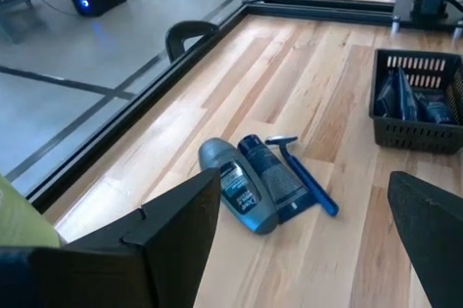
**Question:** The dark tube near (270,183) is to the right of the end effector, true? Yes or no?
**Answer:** No

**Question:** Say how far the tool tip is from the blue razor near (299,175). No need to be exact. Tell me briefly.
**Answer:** It's 9 inches.

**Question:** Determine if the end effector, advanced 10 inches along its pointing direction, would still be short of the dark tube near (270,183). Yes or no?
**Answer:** No

